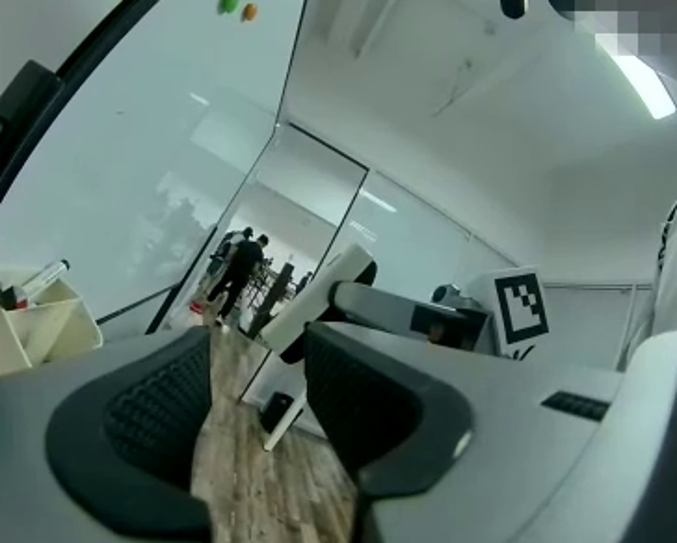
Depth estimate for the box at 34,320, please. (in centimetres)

15.8

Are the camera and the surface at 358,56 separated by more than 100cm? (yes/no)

yes

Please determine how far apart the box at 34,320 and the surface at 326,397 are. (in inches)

9.8

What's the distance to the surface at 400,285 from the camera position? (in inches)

100.1

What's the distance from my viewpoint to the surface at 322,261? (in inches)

92.4

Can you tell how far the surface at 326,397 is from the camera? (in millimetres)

114

